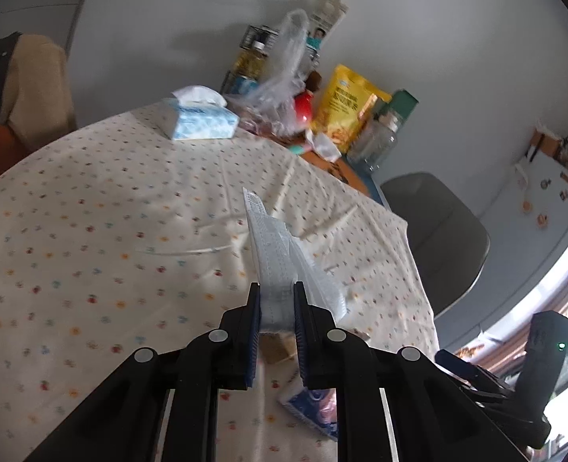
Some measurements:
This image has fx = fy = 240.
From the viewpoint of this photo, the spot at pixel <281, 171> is 0.473 meters away.
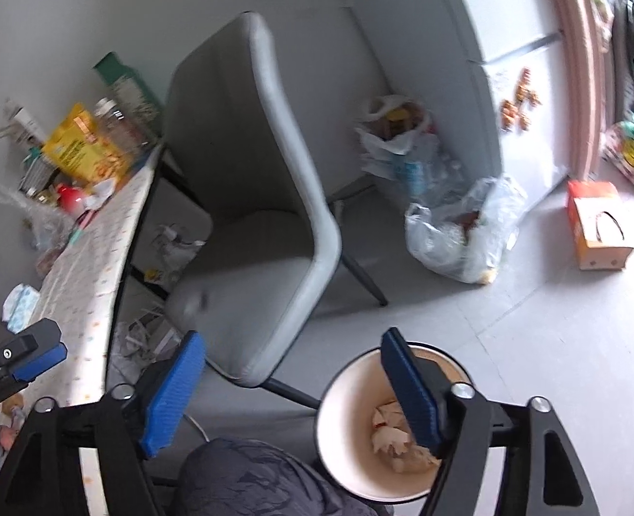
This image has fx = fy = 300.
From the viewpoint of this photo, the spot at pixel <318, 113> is 1.003 meters away.
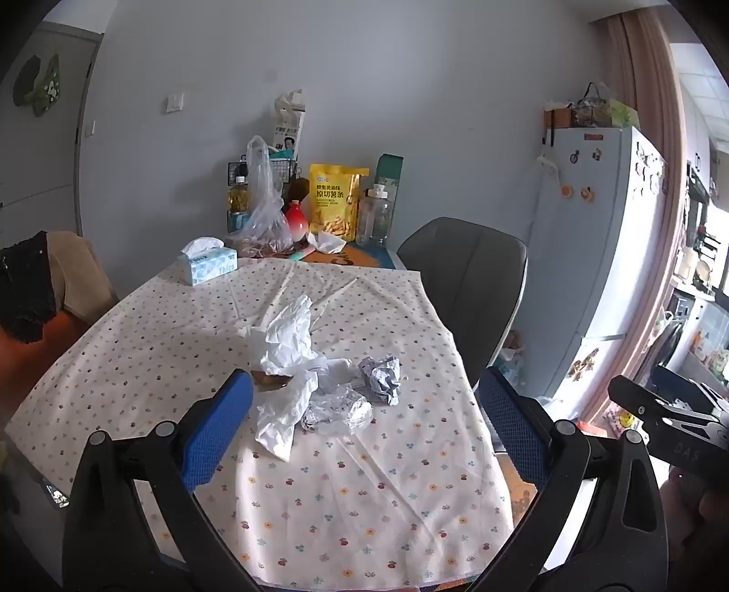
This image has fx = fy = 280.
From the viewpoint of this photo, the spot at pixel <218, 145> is 1.009 meters away.
